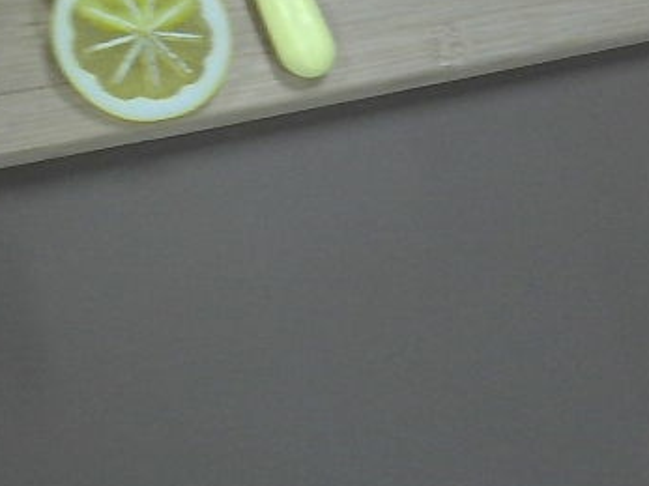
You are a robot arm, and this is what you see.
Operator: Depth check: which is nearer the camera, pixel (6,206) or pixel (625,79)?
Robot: pixel (6,206)
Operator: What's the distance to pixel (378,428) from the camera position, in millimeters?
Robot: 322
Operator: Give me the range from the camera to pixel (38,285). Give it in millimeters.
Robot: 291
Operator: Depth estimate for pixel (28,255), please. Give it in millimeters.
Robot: 291
